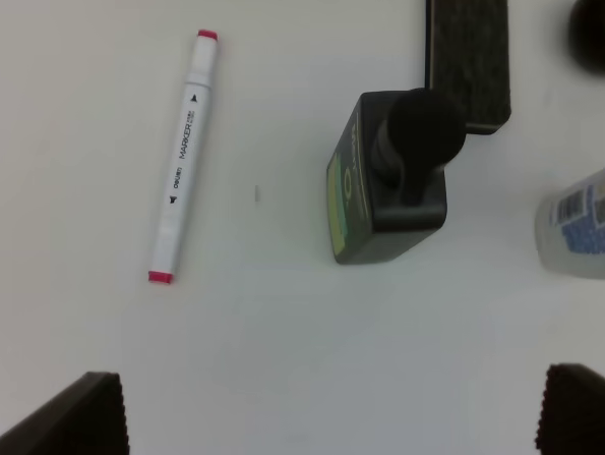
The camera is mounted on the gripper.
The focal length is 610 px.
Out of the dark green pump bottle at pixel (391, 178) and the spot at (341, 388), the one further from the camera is the spot at (341, 388).
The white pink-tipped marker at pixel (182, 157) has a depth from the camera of 35.4 cm.
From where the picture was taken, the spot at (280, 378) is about 34.1 cm away.
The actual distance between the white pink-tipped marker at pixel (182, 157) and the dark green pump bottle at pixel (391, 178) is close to 14.6 cm.
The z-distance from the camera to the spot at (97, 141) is 35.7 cm.
